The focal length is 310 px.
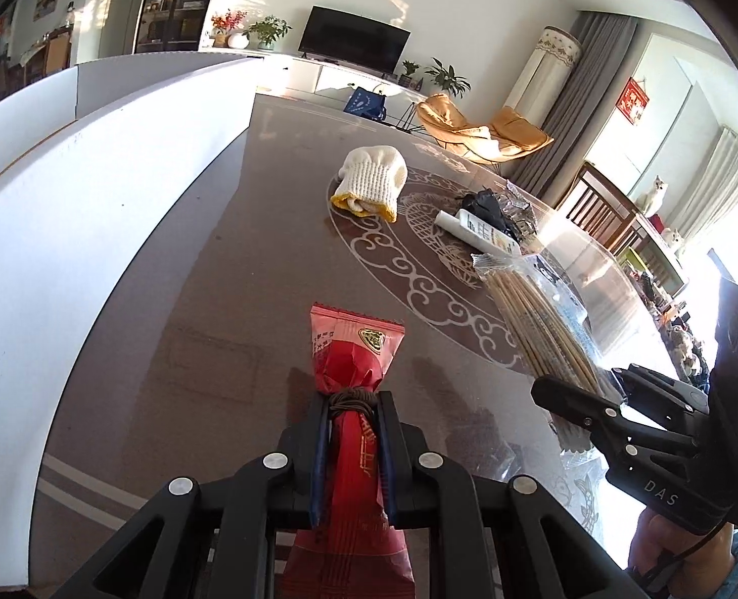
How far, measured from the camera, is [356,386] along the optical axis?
0.354ft

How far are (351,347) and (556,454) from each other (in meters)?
0.185

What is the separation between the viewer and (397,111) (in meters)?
2.372

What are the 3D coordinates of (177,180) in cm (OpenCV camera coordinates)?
(-14.3, -9.5, 19.4)

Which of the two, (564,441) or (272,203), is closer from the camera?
(564,441)

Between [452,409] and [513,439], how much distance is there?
52 millimetres

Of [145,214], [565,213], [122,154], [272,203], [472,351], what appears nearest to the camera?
[122,154]

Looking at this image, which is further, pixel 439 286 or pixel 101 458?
pixel 439 286

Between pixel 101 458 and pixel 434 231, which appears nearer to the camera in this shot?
pixel 101 458

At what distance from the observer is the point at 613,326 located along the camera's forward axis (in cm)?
38.9

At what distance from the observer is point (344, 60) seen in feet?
7.089

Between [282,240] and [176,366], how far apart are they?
0.119 metres

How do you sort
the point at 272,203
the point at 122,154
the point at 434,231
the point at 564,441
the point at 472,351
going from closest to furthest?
1. the point at 122,154
2. the point at 564,441
3. the point at 472,351
4. the point at 272,203
5. the point at 434,231

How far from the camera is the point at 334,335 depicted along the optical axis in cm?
11.9

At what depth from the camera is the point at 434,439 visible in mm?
156

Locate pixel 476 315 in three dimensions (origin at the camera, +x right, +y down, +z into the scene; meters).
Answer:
(0.087, 0.012, 0.242)

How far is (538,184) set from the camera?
2281 mm

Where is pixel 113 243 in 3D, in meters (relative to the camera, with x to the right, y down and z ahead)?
(-0.139, -0.034, 0.128)

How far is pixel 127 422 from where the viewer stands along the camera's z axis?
10.1 centimetres

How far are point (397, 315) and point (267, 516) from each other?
16.2cm

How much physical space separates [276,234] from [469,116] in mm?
3046

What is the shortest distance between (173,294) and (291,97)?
286.9 cm

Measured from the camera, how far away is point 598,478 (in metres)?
0.180
